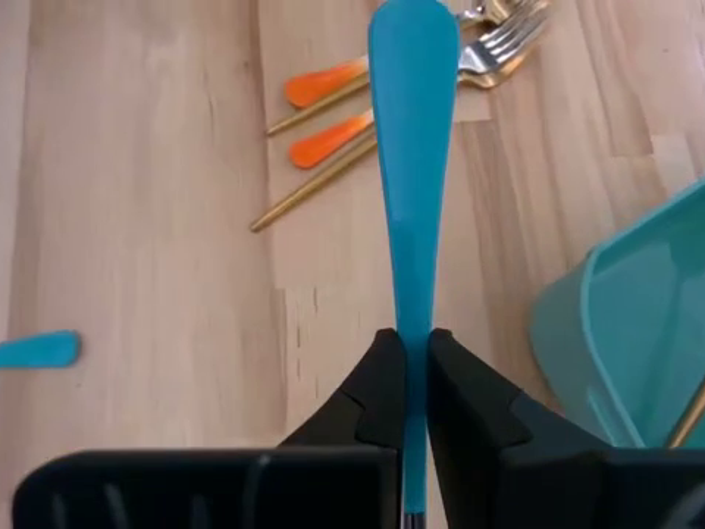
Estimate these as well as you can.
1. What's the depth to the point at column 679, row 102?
Approx. 29.0 cm
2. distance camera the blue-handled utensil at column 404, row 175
Approx. 10.3 cm
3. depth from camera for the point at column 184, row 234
Approx. 26.5 cm
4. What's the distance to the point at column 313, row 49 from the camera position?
Approx. 29.5 cm
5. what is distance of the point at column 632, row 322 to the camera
Approx. 25.3 cm
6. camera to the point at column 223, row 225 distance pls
Approx. 26.6 cm
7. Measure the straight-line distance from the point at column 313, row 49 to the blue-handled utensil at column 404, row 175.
Approx. 22.6 cm
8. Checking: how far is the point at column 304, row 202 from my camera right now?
Approx. 27.0 cm
